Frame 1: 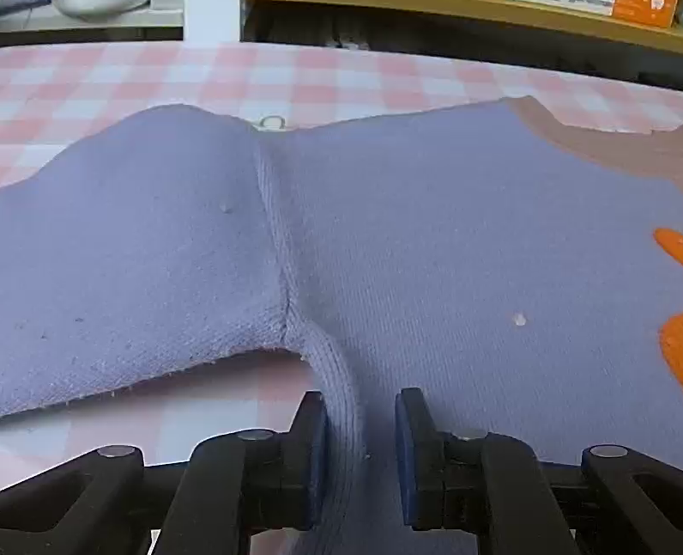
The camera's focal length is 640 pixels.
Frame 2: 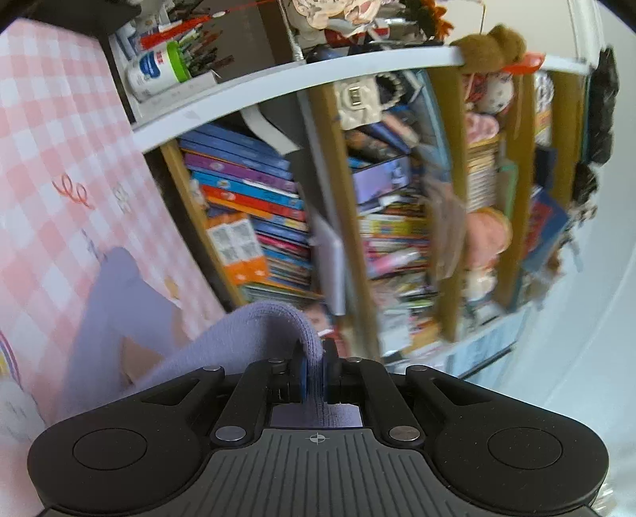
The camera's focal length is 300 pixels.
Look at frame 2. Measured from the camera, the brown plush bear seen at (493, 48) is 36.7 cm away.
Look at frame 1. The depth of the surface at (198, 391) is 18.0 cm.
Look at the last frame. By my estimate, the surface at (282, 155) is 55.9 cm from the camera.
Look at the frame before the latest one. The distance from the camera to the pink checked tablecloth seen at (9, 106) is 32.7 cm.
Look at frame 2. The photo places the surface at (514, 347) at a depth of 191.5 cm.
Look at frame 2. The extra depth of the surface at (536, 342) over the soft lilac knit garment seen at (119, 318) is 161.0 cm.
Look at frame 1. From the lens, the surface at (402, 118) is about 31.0 cm away.
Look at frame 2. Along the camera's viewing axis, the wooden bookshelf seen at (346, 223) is 65.0 cm out.
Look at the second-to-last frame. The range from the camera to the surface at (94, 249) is 19.6 cm.
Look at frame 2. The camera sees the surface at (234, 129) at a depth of 50.3 cm.
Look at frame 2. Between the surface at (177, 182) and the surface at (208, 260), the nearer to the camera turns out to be the surface at (177, 182).
